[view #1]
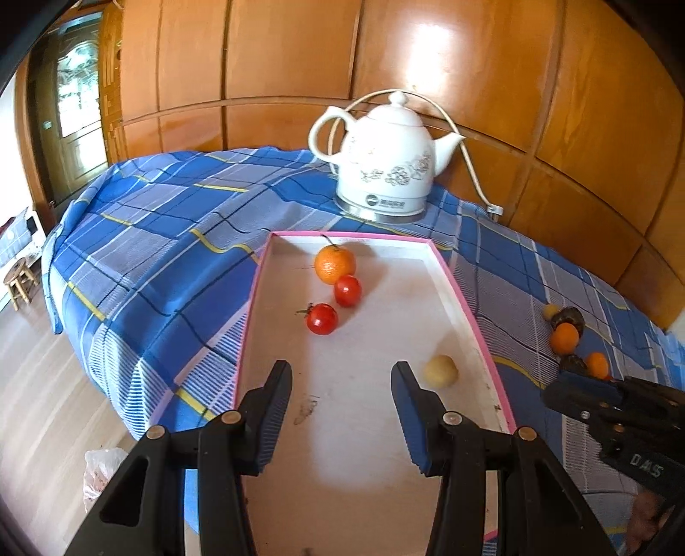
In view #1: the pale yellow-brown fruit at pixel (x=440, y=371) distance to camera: 0.177 m
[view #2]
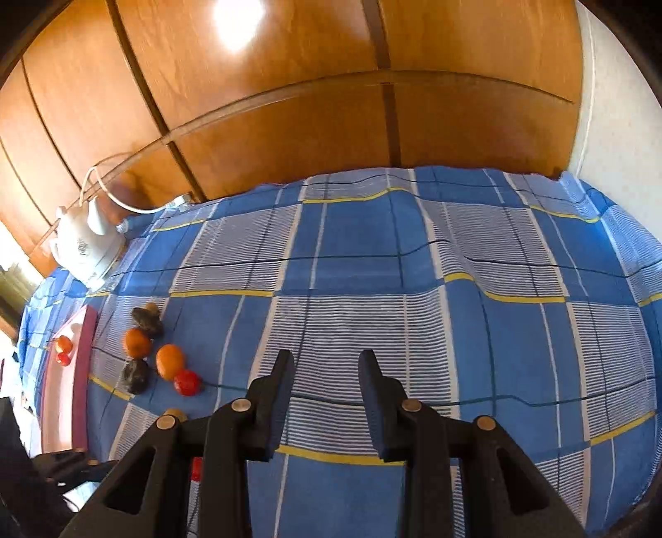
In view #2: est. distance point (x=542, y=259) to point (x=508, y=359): 0.148 m
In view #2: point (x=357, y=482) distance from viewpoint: 0.145 m
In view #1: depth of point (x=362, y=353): 0.210 m
